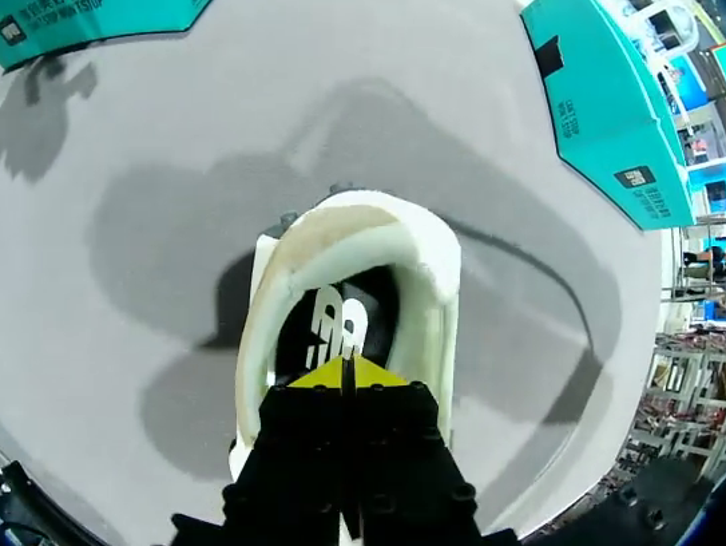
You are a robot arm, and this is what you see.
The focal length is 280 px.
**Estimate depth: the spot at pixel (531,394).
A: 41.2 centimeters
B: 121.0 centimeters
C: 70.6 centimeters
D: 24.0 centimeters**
D

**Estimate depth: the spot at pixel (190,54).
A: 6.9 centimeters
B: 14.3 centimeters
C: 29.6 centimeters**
B

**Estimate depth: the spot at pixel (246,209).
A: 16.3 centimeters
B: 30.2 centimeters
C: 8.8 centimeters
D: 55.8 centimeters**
A

